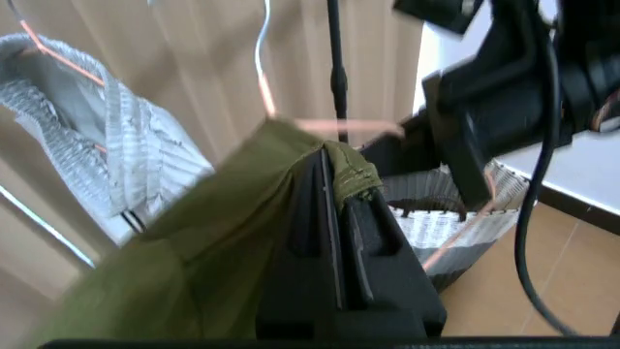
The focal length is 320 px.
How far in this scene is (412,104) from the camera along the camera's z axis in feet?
4.443

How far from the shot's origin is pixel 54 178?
61.9cm
